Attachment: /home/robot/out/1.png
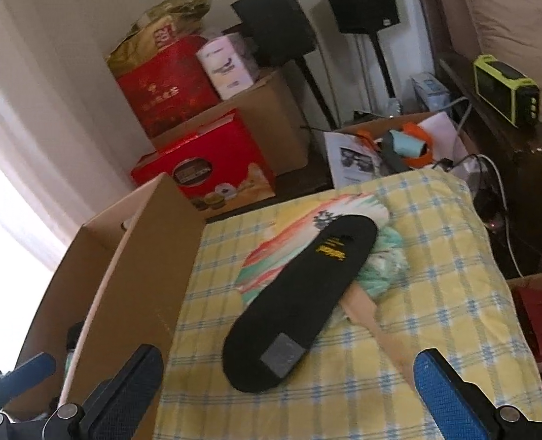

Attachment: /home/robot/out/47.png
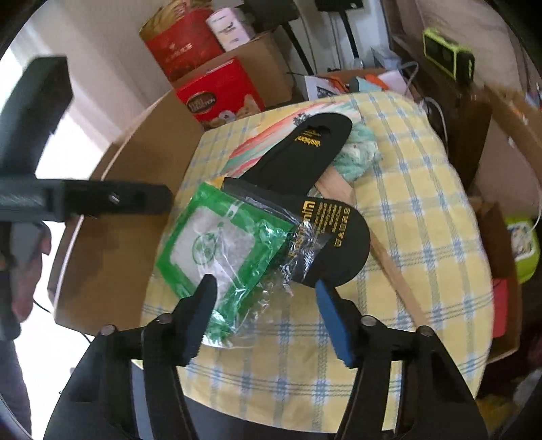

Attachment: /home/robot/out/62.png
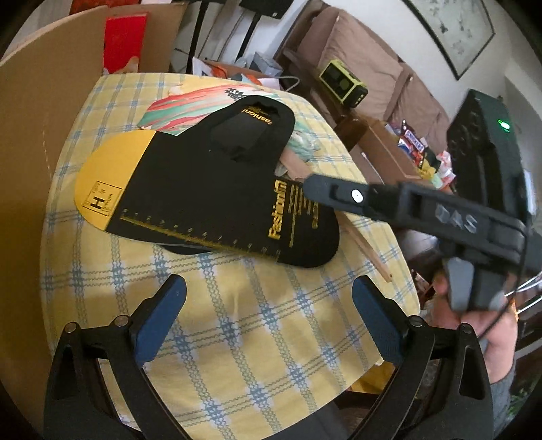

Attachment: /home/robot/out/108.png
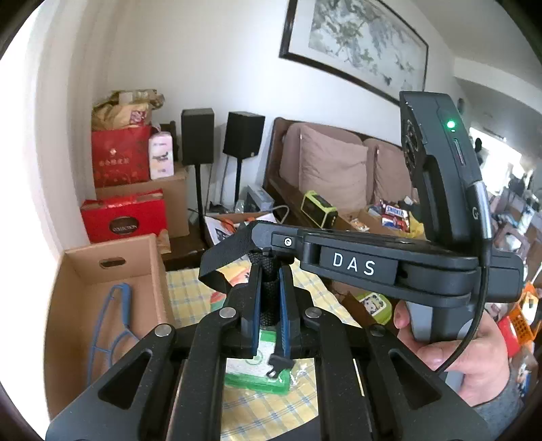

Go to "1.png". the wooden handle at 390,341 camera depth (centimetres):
22.6
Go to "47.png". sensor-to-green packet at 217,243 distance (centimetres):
18.8
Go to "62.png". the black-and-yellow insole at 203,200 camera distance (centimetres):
13.9
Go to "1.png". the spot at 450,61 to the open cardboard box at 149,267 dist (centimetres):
92.0
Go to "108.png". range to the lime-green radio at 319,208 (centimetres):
75.6
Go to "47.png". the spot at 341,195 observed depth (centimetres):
17.2
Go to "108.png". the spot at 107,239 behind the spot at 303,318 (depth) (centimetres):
49.7
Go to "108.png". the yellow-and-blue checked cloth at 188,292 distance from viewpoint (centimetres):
41.7
